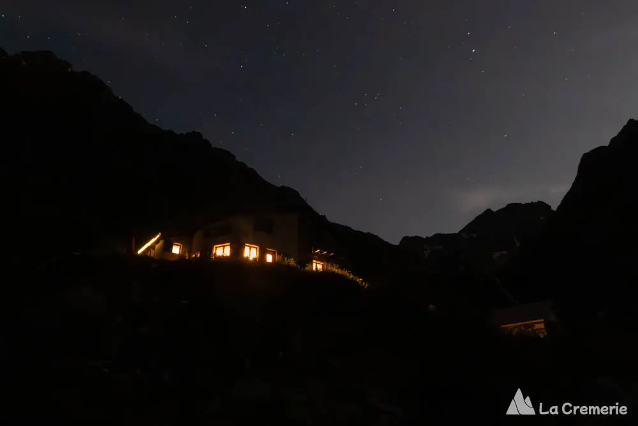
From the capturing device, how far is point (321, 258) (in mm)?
39750

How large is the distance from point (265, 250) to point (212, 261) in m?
9.14

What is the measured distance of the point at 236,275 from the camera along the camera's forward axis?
87.9ft

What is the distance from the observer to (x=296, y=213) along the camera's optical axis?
125 ft

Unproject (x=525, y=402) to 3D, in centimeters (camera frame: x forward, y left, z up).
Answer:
(1828, -857, -784)

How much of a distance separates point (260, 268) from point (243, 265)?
1.09m

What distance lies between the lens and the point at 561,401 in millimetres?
18672

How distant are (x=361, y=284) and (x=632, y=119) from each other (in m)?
70.4

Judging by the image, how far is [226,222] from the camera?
3675 centimetres

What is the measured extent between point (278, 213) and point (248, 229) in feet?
9.93

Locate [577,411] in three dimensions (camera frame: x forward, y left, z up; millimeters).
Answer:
(17969, -10536, -8101)

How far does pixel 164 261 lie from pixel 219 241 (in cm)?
909

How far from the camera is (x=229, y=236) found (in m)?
36.1

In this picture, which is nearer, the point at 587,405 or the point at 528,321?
the point at 587,405

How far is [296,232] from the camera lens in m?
37.5

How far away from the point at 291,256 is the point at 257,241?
3074 millimetres

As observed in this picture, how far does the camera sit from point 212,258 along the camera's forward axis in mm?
29562

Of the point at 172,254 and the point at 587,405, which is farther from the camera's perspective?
the point at 172,254

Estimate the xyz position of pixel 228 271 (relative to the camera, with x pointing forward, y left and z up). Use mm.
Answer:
(26875, 5551, -3584)

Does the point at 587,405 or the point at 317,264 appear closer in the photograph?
the point at 587,405

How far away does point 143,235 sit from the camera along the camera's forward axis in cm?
5653
